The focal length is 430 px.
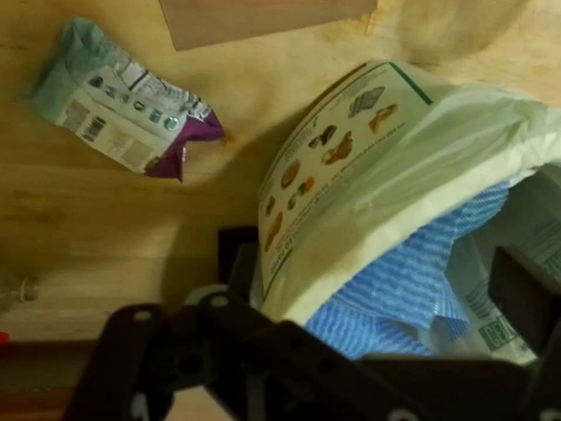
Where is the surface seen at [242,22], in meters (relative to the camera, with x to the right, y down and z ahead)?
(-0.031, -0.151, 0.347)

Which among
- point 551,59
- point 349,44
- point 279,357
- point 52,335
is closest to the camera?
point 279,357

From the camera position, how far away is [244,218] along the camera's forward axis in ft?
1.577

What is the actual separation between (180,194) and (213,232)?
0.064 m

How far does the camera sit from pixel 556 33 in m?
0.392

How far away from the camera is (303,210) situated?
319 mm

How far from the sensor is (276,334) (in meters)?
0.093

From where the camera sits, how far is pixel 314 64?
1.241 ft

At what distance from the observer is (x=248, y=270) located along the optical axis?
0.134 meters

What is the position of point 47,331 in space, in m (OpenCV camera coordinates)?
(-0.293, 0.153, 0.549)

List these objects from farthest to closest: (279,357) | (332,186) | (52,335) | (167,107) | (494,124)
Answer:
1. (52,335)
2. (167,107)
3. (332,186)
4. (494,124)
5. (279,357)

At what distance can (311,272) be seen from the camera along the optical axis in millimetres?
251

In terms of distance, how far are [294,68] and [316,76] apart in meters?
0.022

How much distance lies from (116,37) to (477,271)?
342 mm

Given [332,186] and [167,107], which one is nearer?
[332,186]

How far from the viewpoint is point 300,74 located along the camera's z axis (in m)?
0.383

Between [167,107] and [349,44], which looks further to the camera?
[349,44]

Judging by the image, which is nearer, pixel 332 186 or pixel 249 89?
pixel 332 186

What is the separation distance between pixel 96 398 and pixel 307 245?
0.606 feet

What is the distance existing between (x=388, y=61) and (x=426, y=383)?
326 millimetres

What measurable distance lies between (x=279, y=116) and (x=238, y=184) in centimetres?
8.6

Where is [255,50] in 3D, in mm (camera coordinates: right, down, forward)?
(-21, -135, 363)

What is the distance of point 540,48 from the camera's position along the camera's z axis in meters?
0.399
